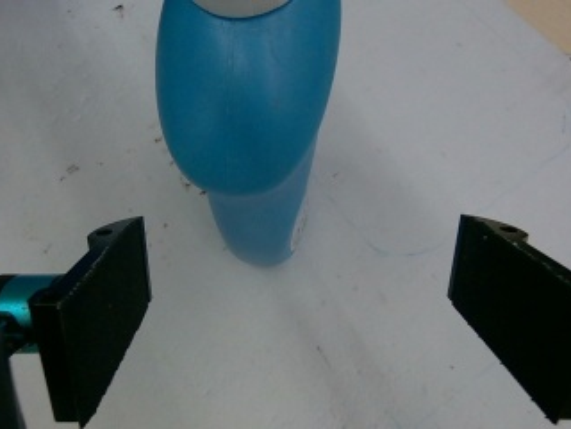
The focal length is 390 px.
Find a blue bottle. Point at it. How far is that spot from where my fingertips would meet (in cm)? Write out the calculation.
Where the fingertips would meet: pixel (288, 236), depth ≈ 11.2 cm
Blue bottle: pixel (247, 50), depth ≈ 9.5 cm
Forward = object depth - fingertip depth = 9.5 - 11.2 = -1.7 cm
Right of the fingertips ≈ -1.2 cm
Down from the fingertips ≈ -4.7 cm
Straight-line distance = sqrt(forward^2 + right^2 + down^2) = sqrt((-1.7)^2 + (-1.2)^2 + (-4.7)^2) = 5.1 cm
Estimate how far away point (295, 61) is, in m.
0.10
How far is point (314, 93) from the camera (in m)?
0.10
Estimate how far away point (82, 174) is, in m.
0.28
